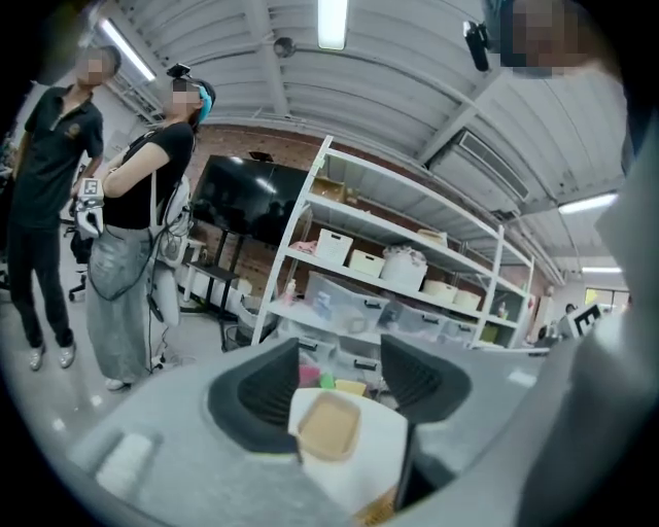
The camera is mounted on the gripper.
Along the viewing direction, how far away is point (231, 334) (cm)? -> approx. 120 cm
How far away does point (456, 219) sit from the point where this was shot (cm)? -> approx. 129 cm
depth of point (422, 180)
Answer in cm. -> approx. 175 cm
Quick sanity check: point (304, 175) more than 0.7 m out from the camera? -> yes
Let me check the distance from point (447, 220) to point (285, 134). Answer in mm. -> approx. 2193 mm
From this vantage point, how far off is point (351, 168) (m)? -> approx. 1.17 m
